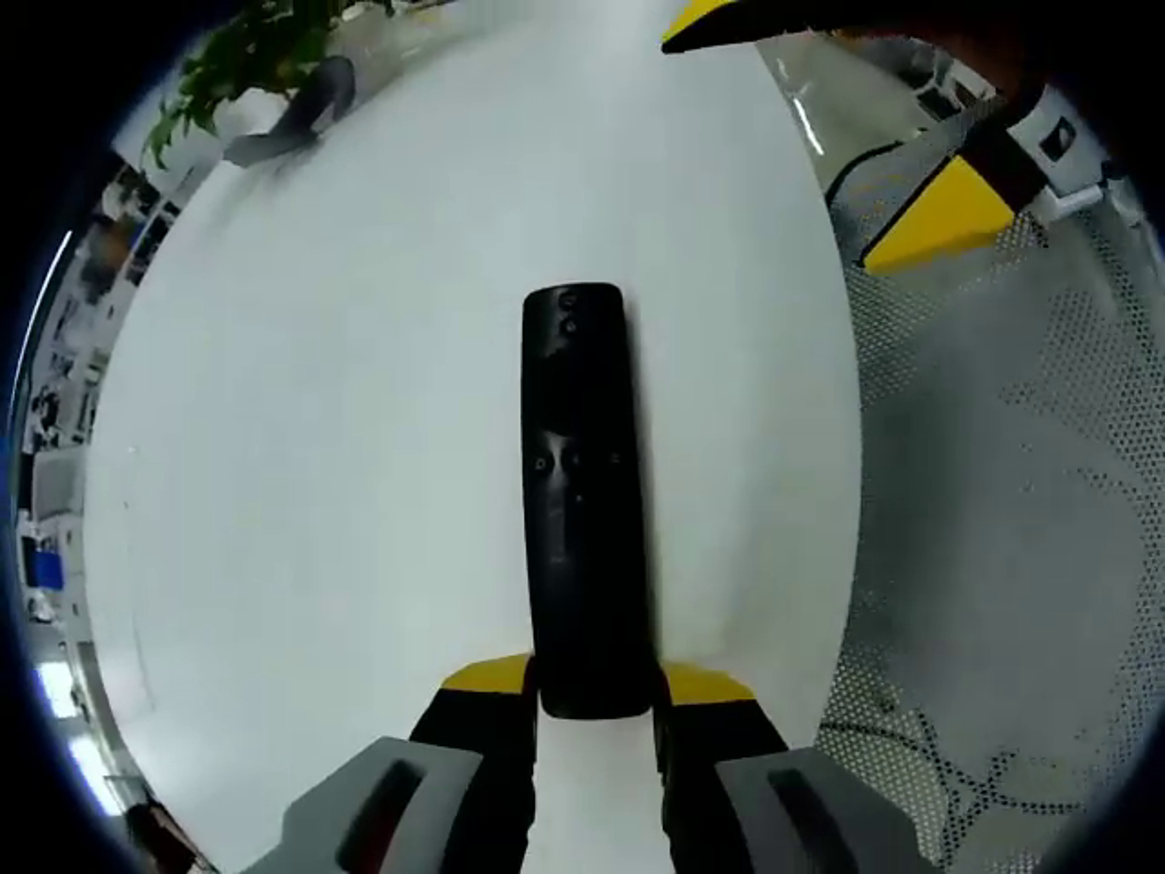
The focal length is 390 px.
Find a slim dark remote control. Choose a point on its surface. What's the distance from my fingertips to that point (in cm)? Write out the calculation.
Where the fingertips would meet: at (595, 614), depth: about 12.4 cm
Slim dark remote control: at (596, 665), depth: about 10.5 cm
Ahead = object depth - fingertip depth = 10.5 - 12.4 = -1.9 cm
Right of the fingertips: about 0.0 cm
Down from the fingertips: about 0.9 cm
Straight-line distance = sqrt(ahead^2 + right^2 + down^2) = sqrt((-1.9)^2 + 0.0^2 + 0.9^2) = 2.1 cm
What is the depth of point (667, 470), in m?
0.14
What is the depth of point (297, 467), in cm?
14.4
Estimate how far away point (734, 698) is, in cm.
7.7
